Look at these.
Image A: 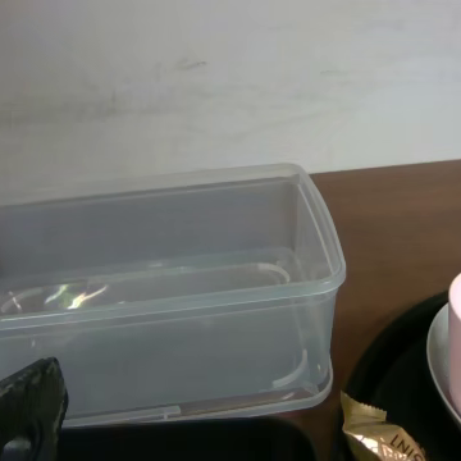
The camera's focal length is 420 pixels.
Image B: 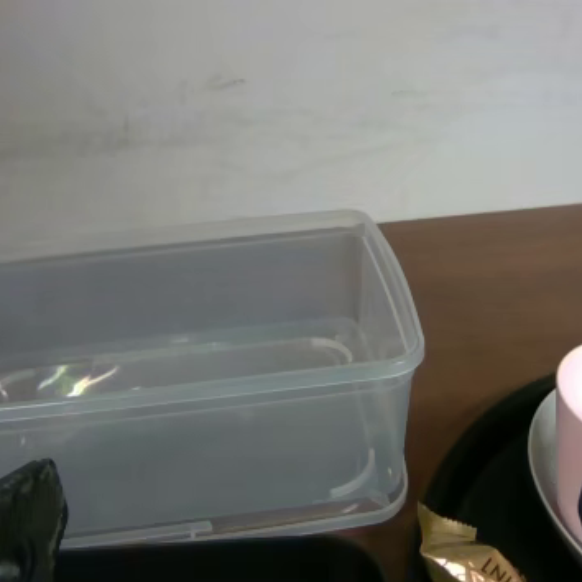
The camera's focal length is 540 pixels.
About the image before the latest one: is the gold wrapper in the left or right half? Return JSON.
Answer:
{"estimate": "right"}
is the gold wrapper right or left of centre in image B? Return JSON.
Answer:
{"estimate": "right"}
